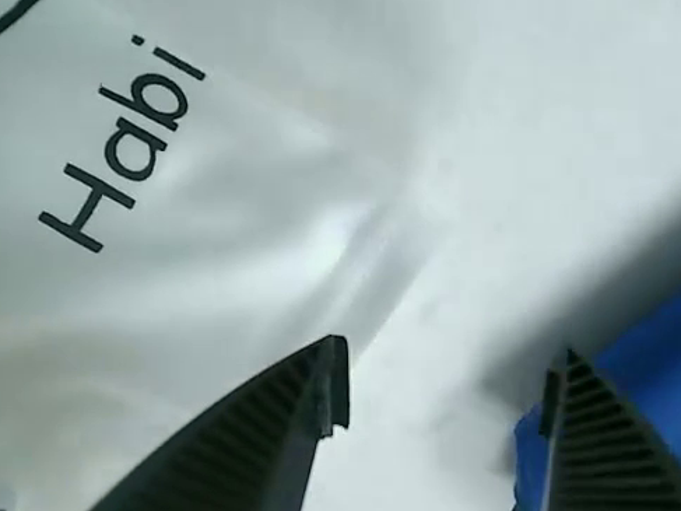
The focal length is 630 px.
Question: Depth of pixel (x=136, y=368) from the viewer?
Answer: 199 millimetres from the camera.

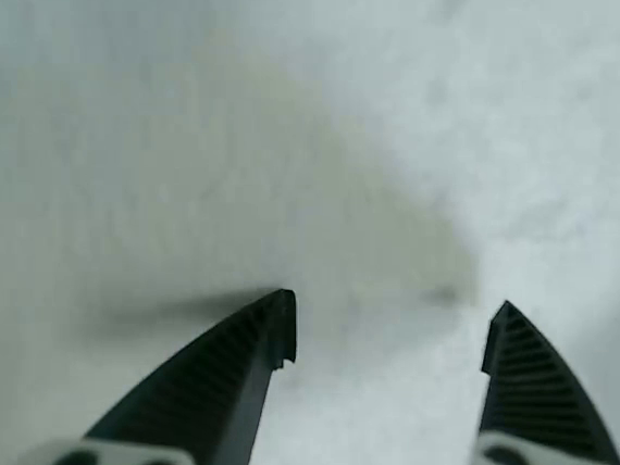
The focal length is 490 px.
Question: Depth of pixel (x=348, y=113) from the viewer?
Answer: 118 millimetres from the camera.

